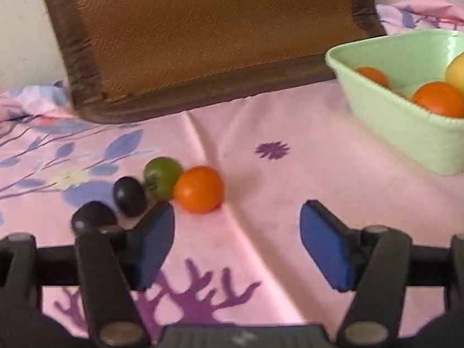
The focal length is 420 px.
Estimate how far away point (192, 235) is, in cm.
23.9
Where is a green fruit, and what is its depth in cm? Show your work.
Location: (164, 171)
Edges: (152, 196), (169, 157)
Span in the image = sqrt((169 - 152)**2 + (196 - 157)**2) = 43 px
Real span ~ 2.8 cm
Distance from the camera = focal length * real span / span in the image = 420 * 2.8 / 43 = 27.3 cm
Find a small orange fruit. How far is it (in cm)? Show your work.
Location: (200, 186)
Edges: (173, 189), (223, 189)
Span in the image = 223 - 173 = 50 px
Real span ~ 3.1 cm
Distance from the camera = focal length * real span / span in the image = 420 * 3.1 / 50 = 26.0 cm
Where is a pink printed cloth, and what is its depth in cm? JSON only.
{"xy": [31, 161], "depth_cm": 33.0}
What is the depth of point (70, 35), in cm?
42.9
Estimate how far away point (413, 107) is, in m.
0.24
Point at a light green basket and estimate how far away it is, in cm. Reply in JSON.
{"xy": [450, 146], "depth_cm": 24.2}
